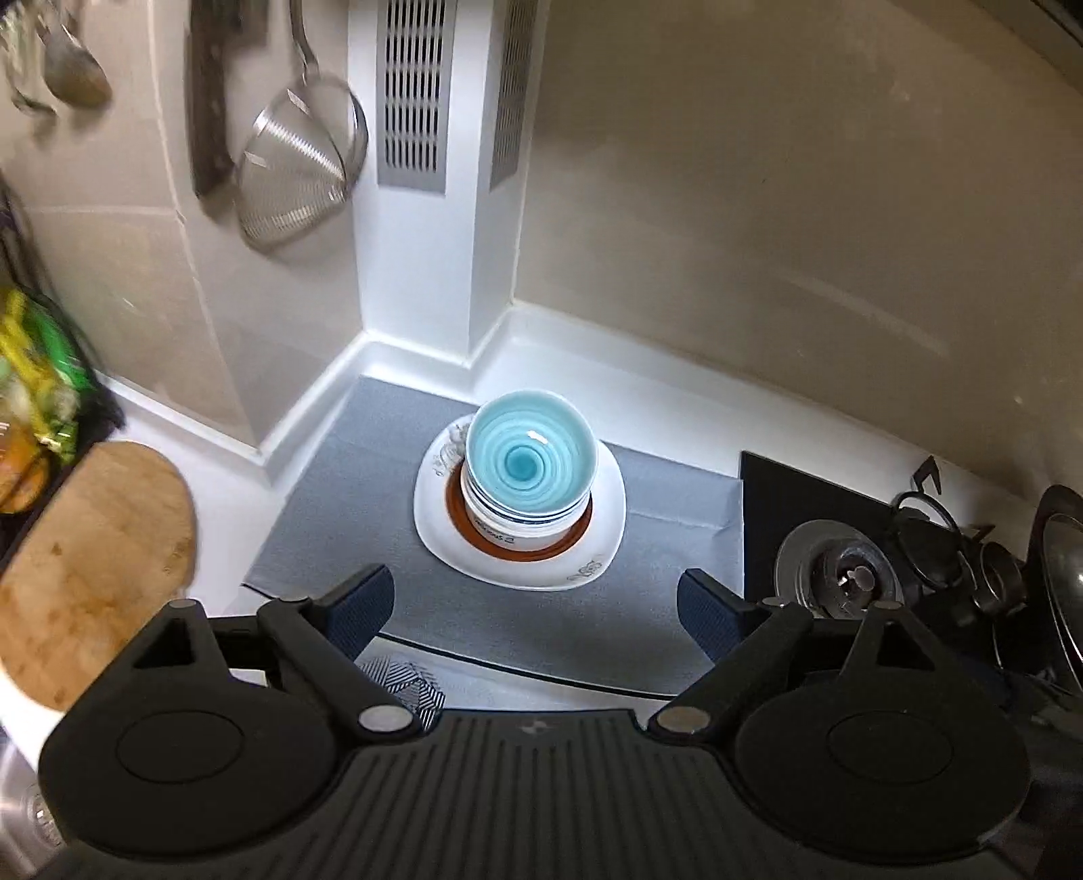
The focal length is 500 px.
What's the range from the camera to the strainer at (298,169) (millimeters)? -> Somewhere near 316 mm.
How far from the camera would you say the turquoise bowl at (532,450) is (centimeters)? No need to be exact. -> Its depth is about 48 cm.
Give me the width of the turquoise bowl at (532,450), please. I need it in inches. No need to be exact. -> Looks like 5 in.
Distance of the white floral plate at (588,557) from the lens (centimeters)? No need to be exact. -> 48 cm, roughly.
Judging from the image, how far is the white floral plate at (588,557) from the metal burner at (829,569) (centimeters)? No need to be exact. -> Best guess: 28 cm.
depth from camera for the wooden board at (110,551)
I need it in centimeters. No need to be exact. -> Roughly 40 cm.
